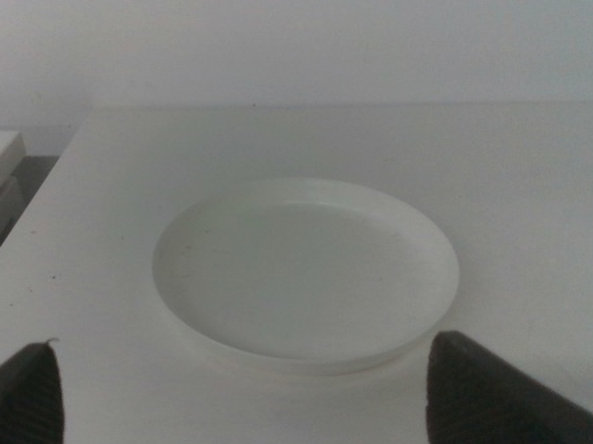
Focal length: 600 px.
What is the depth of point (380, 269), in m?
0.383
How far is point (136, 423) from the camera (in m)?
0.294
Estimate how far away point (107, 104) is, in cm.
62.0
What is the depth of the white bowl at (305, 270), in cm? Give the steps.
Real size ≈ 18.5 cm
Opposite edges: (164, 233), (449, 306)
Size in pixels = √((449 - 164)² + (306 - 233)²) = 294 px
Depth = focal length · real size / size in pixels = 600 · 18.5 / 294 = 37.8 cm
